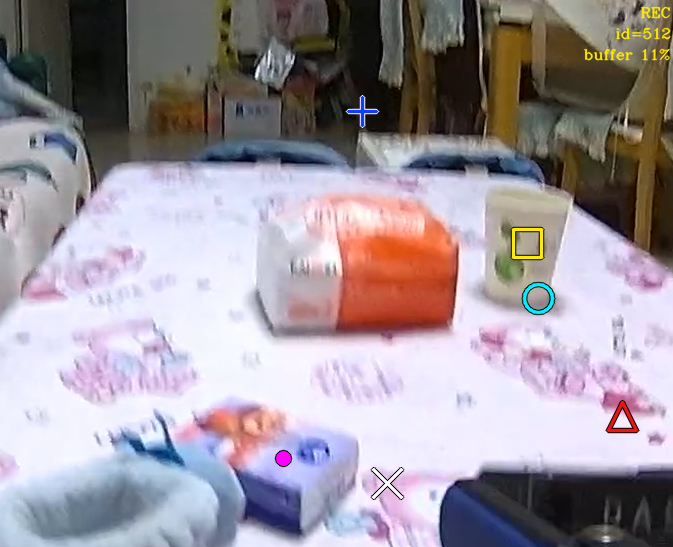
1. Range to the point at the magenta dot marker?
About 26.7 cm
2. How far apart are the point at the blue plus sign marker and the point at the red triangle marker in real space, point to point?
About 364.2 cm
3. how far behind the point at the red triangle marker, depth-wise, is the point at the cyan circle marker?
About 13.8 cm
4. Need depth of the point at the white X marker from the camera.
About 29.0 cm
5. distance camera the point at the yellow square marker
About 46.6 cm
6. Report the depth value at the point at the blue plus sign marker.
About 387.7 cm
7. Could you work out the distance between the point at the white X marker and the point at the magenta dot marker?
About 4.8 cm
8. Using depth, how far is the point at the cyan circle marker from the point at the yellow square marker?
About 4.0 cm
